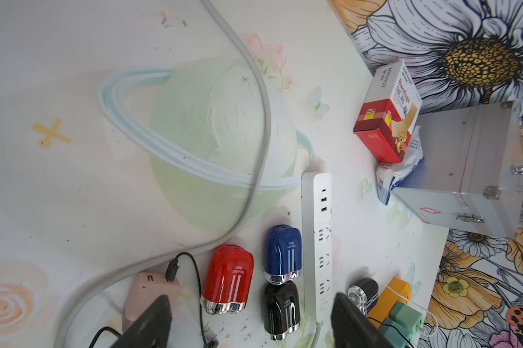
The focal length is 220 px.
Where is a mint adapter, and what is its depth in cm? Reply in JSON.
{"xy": [407, 318], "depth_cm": 43.9}
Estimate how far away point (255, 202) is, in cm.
28.5
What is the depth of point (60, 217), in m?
0.181
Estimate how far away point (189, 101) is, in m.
0.228
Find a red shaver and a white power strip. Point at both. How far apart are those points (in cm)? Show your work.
Red shaver: pixel (227, 278), depth ≈ 23.7 cm
White power strip: pixel (318, 239), depth ≈ 32.1 cm
Offset across the image ≈ 12.6 cm
Depth offset = 32.1 - 23.7 = 8.4 cm
Distance = √(offset across the image² + depth offset²) = √(12.6² + 8.4²) = 15.1 cm
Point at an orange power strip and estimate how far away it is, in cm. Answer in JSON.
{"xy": [392, 296], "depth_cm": 48.4}
